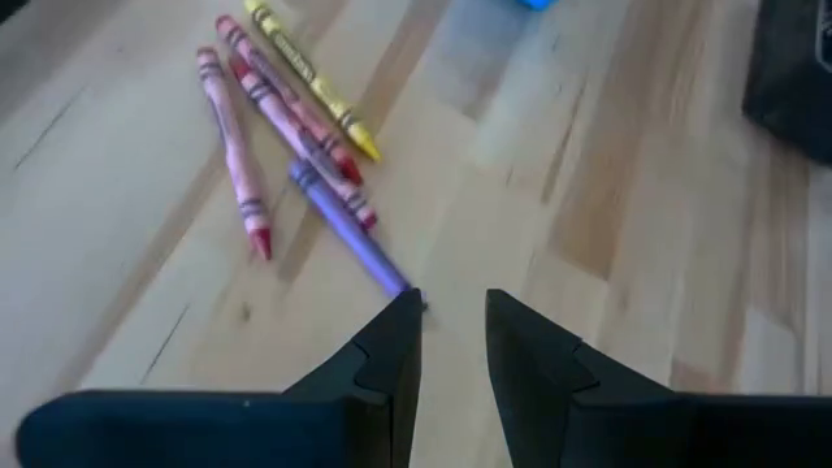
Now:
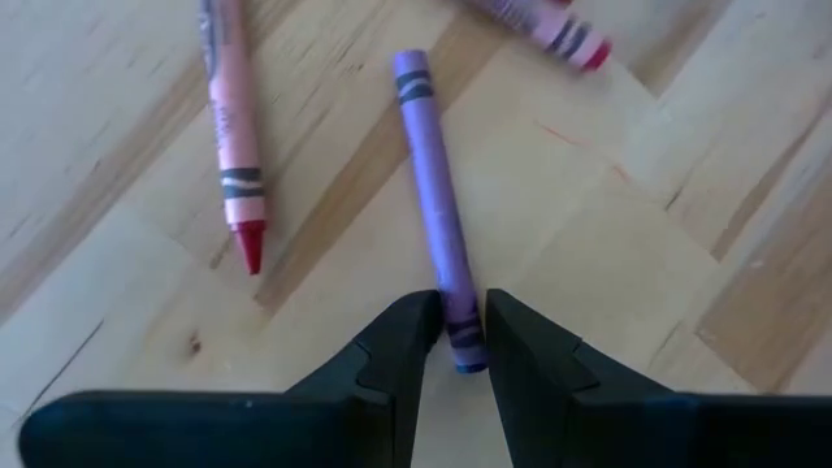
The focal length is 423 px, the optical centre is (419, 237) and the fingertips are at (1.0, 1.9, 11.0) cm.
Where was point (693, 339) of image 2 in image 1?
[547, 257]
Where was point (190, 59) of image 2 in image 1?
[209, 156]
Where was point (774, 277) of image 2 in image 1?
[581, 209]
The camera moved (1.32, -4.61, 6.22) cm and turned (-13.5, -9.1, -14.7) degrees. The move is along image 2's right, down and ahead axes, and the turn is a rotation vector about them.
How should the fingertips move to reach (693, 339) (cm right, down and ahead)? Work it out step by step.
Same point in image 1: (547, 257)
Lens distortion: small
Without the rotation = (547, 257) rotated by (13.5, 9.1, 14.7) degrees = (629, 199)
Parallax in y = 199 − 339 = -140 px
Pixels from centre = 199 − 237 = -38 px
Depth = (focal length × move down − pixels from centre × move ahead) ÷ parallax = (423 × (-4.61) − (-38) × 6.22) ÷ (-140) = (-1950.03 − (-236.36)) ÷ (-140) = -1713.67 ÷ (-140) = 12.2 cm
Right of the camera = (x − centre x) × depth ÷ focal length = (693 − 419) × 12.2 ÷ 423 = 7.9 cm
Down from the camera = (y − centre y) × depth ÷ focal length = (339 − 237) × 12.2 ÷ 423 = 2.9 cm
From the fingertips = (right, down, depth) − fingertips = (7.9, 2.9, 12.2) − (1.0, 1.9, 11.0) = (6.9, 1.0, 1.2) cm
Would closing now pinch that exact spot? no
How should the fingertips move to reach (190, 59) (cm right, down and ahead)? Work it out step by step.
Same point in image 1: (209, 156)
Lens distortion: small
Without the rotation = (209, 156) rotated by (13.5, 9.1, 14.7) degrees = (313, 10)
Parallax in x = 313 − 190 = 123 px
Pixels from centre = 313 − 419 = -106 px
Depth = (focal length × move right − pixels from centre × move ahead) ÷ parallax = (423 × 1.32 − (-106) × 6.22) ÷ 123 = (558.36 − (-659.32)) ÷ 123 = 1217.68 ÷ 123 = 9.9 cm
Right of the camera = (x − centre x) × depth ÷ focal length = (190 − 419) × 9.9 ÷ 423 = -5.4 cm
Down from the camera = (y − centre y) × depth ÷ focal length = (59 − 237) × 9.9 ÷ 423 = -4.2 cm
From the fingertips = (right, down, depth) − fingertips = (-5.4, -4.2, 9.9) − (1.0, 1.9, 11.0) = (-6.4, -6.1, -1.1) cm
Would closing now pinch that exact spot? no
